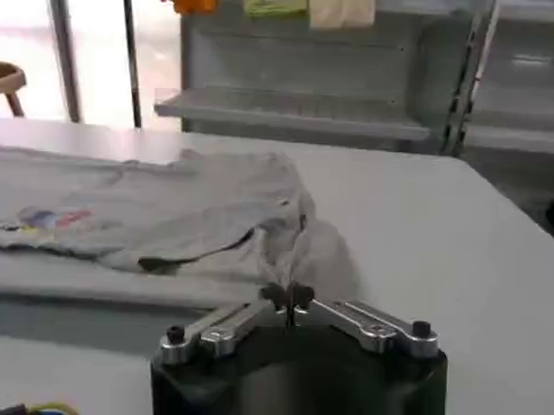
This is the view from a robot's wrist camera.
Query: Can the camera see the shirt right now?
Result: Yes
